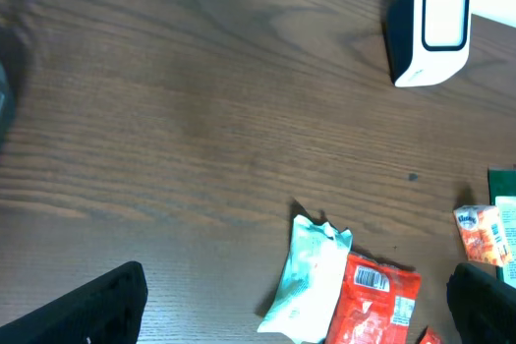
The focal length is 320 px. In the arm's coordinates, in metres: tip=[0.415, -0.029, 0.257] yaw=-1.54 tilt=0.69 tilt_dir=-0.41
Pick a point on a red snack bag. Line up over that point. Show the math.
Red snack bag: at (380, 286)
Going straight down, the gripper lands at: (211, 235)
Offset right in the picture ≈ 0.188 m
Offset up in the picture ≈ -0.059 m
Picture right, in the arm's axes = (cos(yaw), sin(yaw)) = (cos(-1.54), sin(-1.54)) = (0.031, -1.000)
Picture up, in the arm's axes = (-sin(yaw), cos(yaw)) = (1.000, 0.031)
Move = offset right × picture right + offset up × picture up = 0.188 × (0.031, -1.000) + (-0.059) × (1.000, 0.031) = (-0.053, -0.190) m
Target = tip + move = (0.415, -0.029) + (-0.053, -0.190) = (0.362, -0.219) m
Length of the move = √((-0.053)² + (-0.190)²) = 0.197 m
Lined up before moving (within 0.02 m)? 0.197 ≥ 0.02, so no
